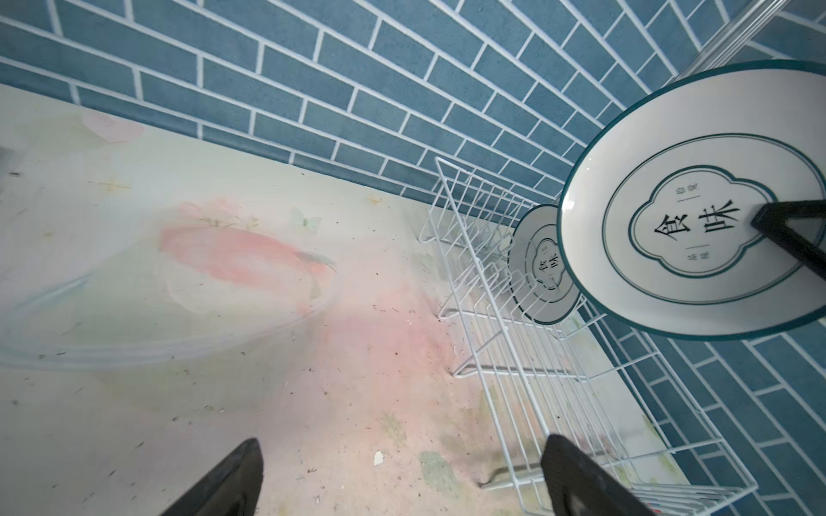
What is the current distance between the fingertips and the round white plate located at (718, 147)?
=> 12.2 inches.
